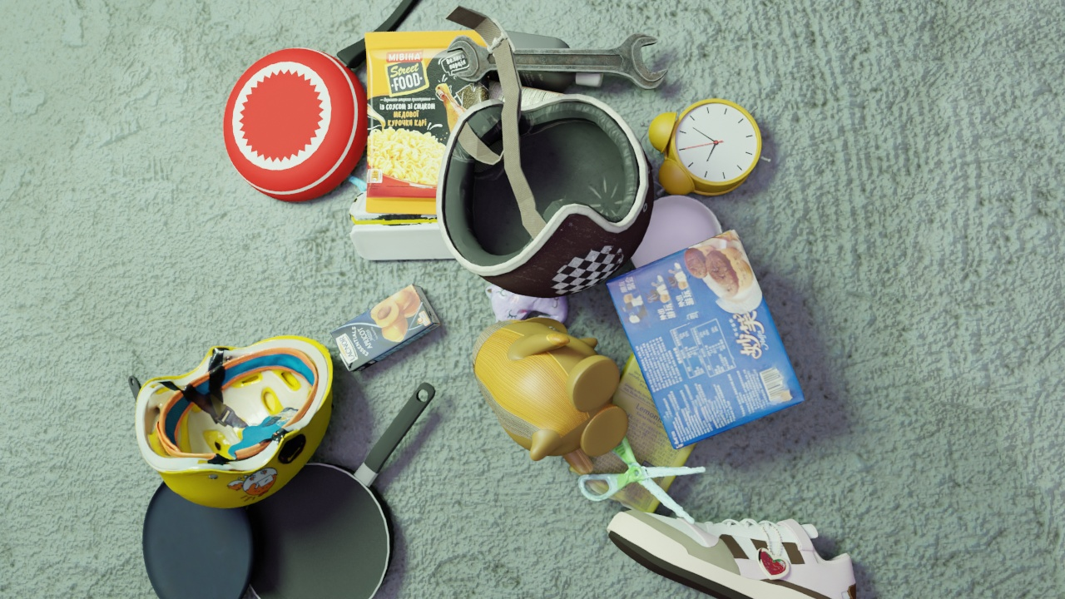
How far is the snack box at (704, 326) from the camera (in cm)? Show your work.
Edge pixels: (670, 255), (740, 425)
Actual size across the line of sight ≈ 20.9 cm
Size in the image = sqrt((740 - 670)^2 + (425 - 255)^2) = 184 px
Focal length ≈ 760 px
Distance = focal length * actual size / size in the image = 760 * 20.9 / 184 = 86.3 cm
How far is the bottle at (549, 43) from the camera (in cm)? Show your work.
Edge pixels: (508, 32), (601, 84)
Actual size across the line of sight ≈ 13.6 cm
Size in the image = sqrt((601 - 508)^2 + (84 - 32)^2) = 107 px
Distance = focal length * actual size / size in the image = 760 * 13.6 / 107 = 96.6 cm
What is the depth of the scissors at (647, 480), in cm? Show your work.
Edge pixels: (580, 492), (693, 518)
Actual size across the line of sight ≈ 13.2 cm
Size in the image = sqrt((693 - 580)^2 + (518 - 492)^2) = 116 px
Distance = focal length * actual size / size in the image = 760 * 13.2 / 116 = 86.5 cm
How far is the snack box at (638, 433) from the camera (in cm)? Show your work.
Edge pixels: (630, 356), (654, 511)
Actual size across the line of sight ≈ 19.2 cm
Size in the image = sqrt((654 - 630)^2 + (511 - 356)^2) = 157 px
Distance = focal length * actual size / size in the image = 760 * 19.2 / 157 = 92.9 cm
